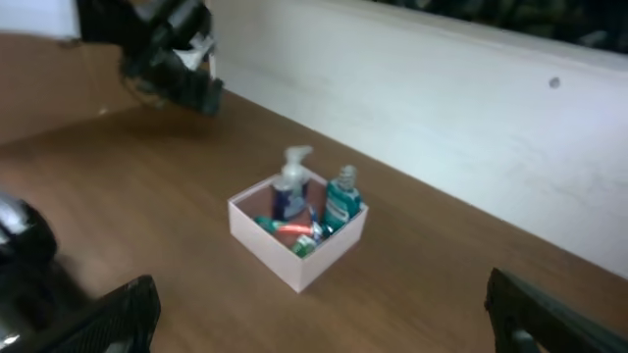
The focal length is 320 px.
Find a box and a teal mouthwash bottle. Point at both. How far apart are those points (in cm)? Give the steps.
Box: at (297, 270), depth ≈ 52.4 cm
Teal mouthwash bottle: at (343, 204), depth ≈ 59.7 cm
Offset across the image ≈ 13.1 cm
Depth offset = 59.7 - 52.4 = 7.3 cm
Distance = √(offset across the image² + depth offset²) = √(13.1² + 7.3²) = 15.0 cm
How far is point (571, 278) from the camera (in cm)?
65.7
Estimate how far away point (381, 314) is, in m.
0.546
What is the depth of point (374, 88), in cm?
85.3
